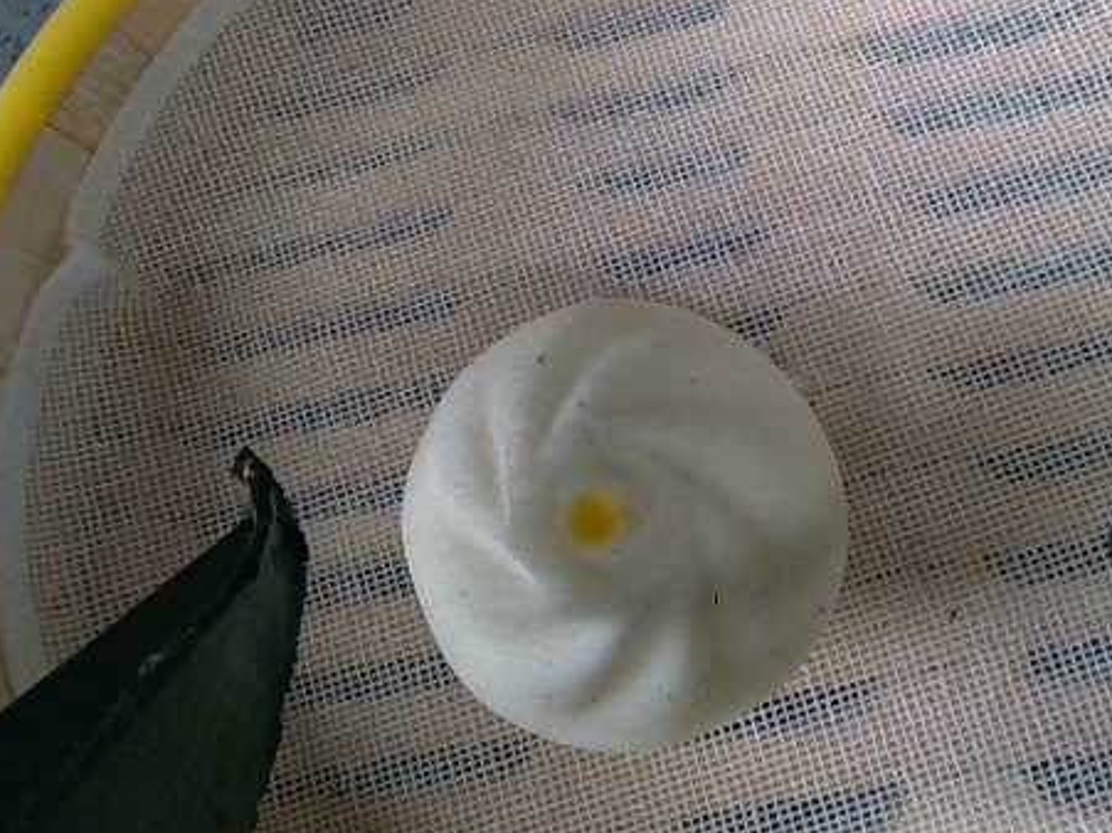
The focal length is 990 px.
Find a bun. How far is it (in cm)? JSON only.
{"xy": [627, 558], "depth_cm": 10.9}
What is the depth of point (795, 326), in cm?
15.3
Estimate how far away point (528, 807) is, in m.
0.137
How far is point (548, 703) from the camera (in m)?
0.113
